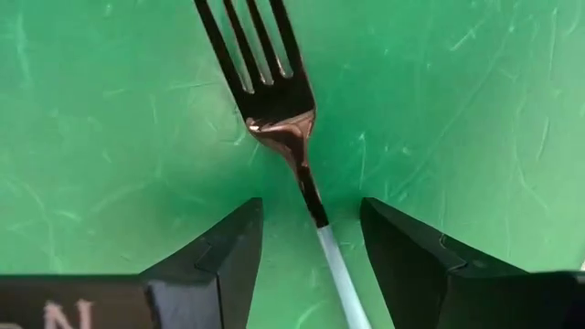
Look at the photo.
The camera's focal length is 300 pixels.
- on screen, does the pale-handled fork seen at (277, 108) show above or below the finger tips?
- In the photo, the pale-handled fork seen at (277, 108) is above the finger tips.
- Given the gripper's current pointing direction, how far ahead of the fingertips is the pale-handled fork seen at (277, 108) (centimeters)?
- Along where the gripper points, the separation between its tips and the pale-handled fork seen at (277, 108) is 0.5 cm.
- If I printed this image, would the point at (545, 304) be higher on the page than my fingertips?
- No.
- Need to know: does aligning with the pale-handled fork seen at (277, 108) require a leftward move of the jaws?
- Yes
